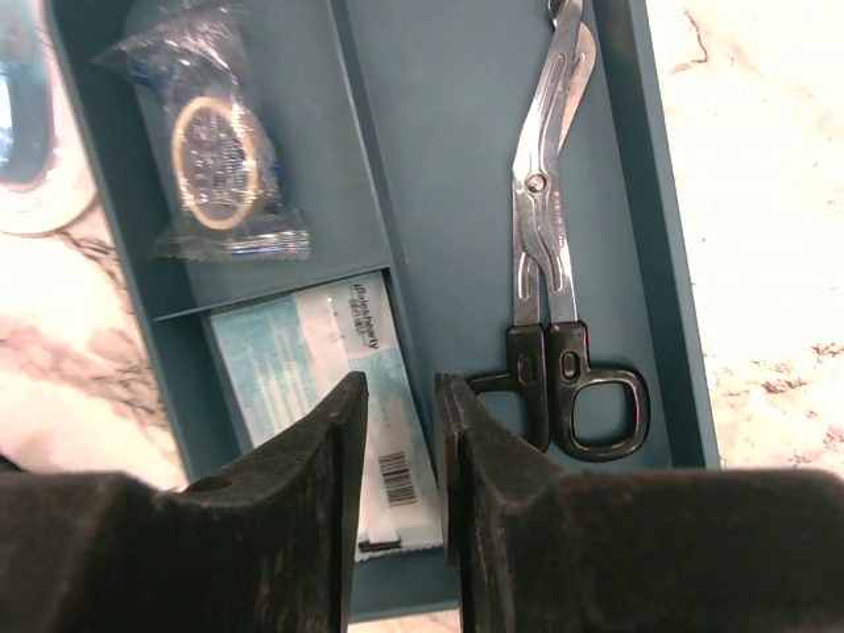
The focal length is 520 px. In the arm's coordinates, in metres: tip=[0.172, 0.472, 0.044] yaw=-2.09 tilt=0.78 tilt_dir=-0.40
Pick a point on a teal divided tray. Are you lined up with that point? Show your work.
Teal divided tray: pixel (393, 104)
Going straight down, the gripper lands at: (410, 366)
Gap right in the picture: about -0.005 m
Gap up in the picture: about 0.083 m
Picture right, in the arm's axes = (cos(yaw), sin(yaw)) = (cos(-2.09), sin(-2.09)) = (-0.496, -0.868)
Picture up, in the arm's axes = (-sin(yaw), cos(yaw)) = (0.868, -0.496)
Move = gap right * picture right + gap up * picture up = -0.005 * (-0.496, -0.868) + 0.083 * (0.868, -0.496) = (0.075, -0.037) m
Goal = tip + move = (0.172, 0.472) + (0.075, -0.037) = (0.247, 0.435) m
Distance to move = sqrt(0.075^2 + (-0.037)^2) = 0.084 m
Lined up (within 0.02 m)? 0.084 >= 0.02, so no
